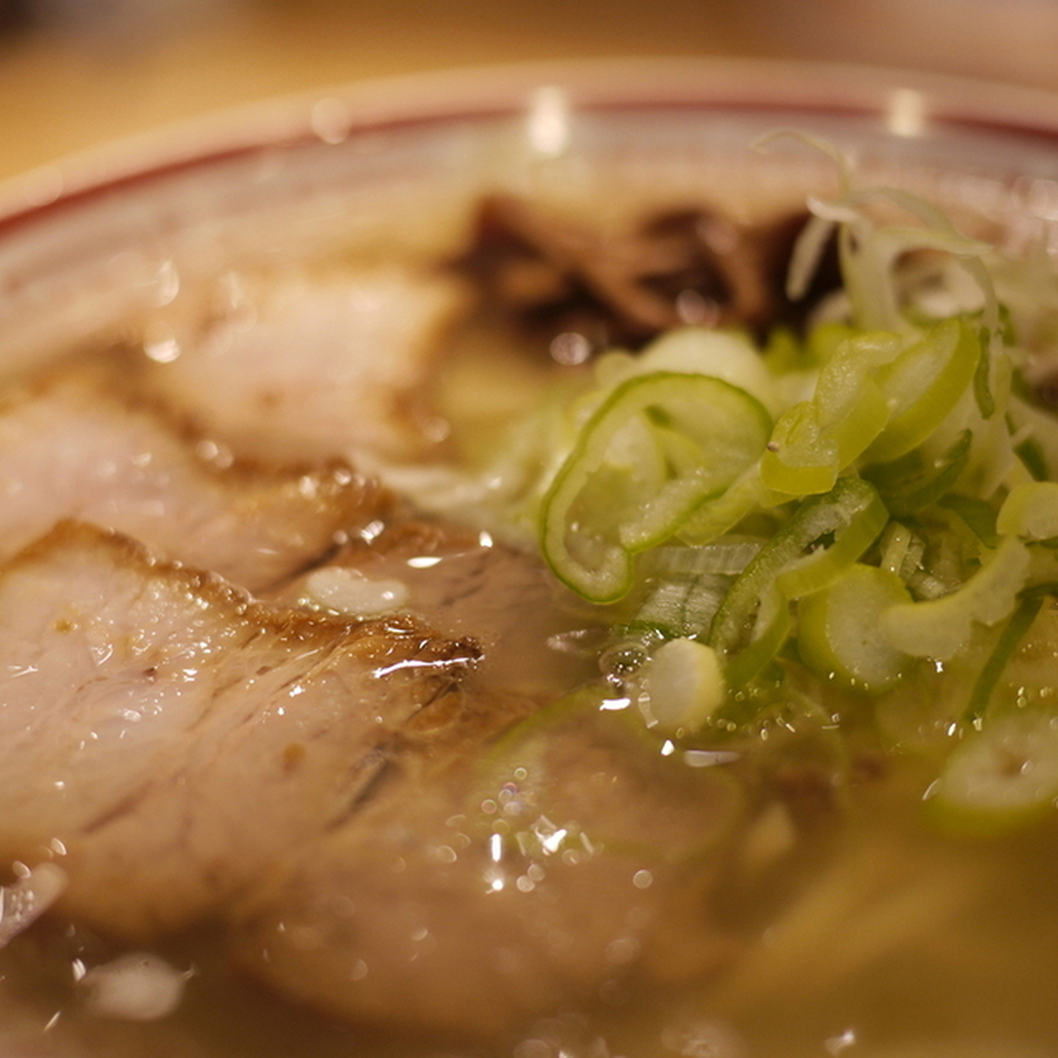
**Question:** How far off is the sliced chashu pork at <506, 886> from whoever took this picture, in centimetres? Tell me briefly.
**Answer:** Its depth is about 15.5 cm.

**Question:** For the surface at <362, 571> and the surface at <594, 895>, which is farther from the camera? Tell me briefly.
**Answer:** The surface at <362, 571>, by depth.

**Question:** what is distance of the surface at <994, 476> to the camera
(Unit: centimetres) Tell me briefly.
**Answer:** I'd say 17.2 cm.

